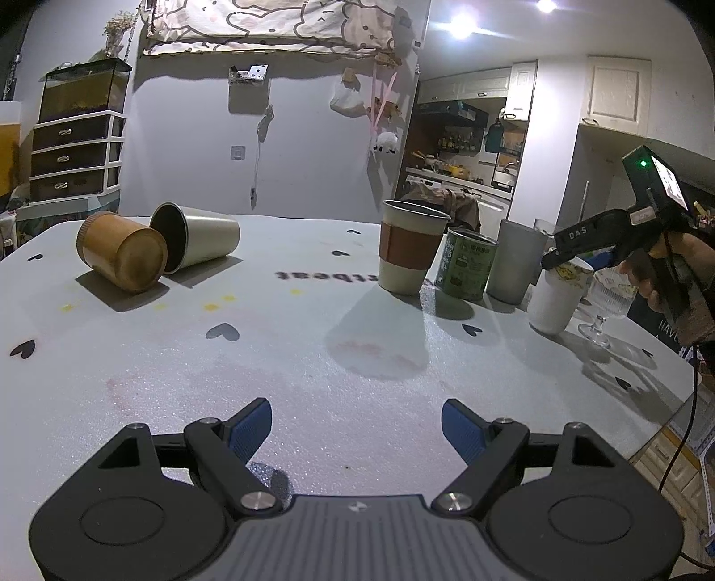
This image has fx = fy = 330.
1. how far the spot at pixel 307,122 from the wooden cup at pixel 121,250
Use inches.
42.9 inches
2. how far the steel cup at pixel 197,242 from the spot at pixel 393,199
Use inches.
46.6 inches
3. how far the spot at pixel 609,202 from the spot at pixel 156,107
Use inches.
101.0 inches
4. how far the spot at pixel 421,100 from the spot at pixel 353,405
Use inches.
147.7 inches
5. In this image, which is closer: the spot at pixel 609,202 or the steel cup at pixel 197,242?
the steel cup at pixel 197,242
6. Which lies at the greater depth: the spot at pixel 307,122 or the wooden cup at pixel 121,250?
the spot at pixel 307,122
